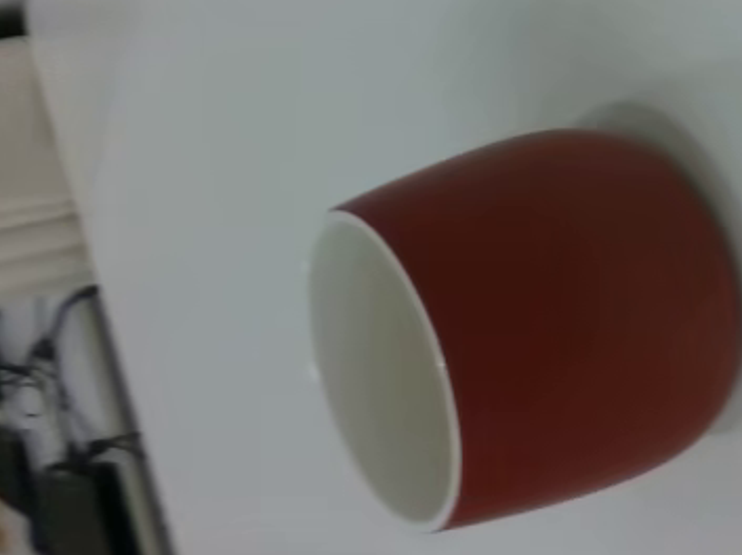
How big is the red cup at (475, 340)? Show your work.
Physical span ≈ 11.1 cm
Edges: (326, 390), (731, 255)
Apparent span = √((731 - 326)² + (390 - 255)²) = 427 px
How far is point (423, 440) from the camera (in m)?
0.330
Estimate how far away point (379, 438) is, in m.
0.331
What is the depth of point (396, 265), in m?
0.280
